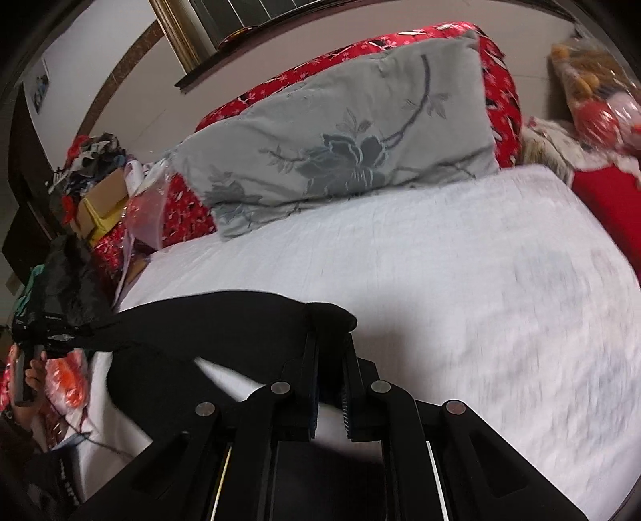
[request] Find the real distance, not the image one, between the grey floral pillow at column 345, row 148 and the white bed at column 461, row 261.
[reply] About 257 mm.
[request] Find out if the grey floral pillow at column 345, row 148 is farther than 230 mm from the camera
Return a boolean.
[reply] True
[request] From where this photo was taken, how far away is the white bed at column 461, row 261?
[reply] About 258 mm.
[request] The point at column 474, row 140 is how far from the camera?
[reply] About 310 mm.
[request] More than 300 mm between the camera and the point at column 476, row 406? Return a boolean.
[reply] False
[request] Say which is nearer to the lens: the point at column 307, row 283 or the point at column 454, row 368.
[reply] The point at column 454, row 368.
